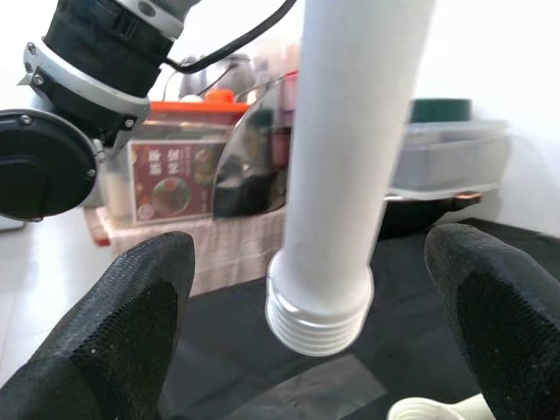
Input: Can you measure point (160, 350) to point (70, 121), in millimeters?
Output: 171mm
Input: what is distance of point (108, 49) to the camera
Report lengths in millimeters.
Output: 185mm
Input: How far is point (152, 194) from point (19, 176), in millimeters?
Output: 770mm
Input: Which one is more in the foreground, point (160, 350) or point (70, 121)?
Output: Point (160, 350)
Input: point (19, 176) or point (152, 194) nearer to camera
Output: Point (19, 176)
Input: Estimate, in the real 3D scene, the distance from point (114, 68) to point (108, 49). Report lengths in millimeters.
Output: 10mm
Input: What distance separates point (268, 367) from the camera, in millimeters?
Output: 351mm
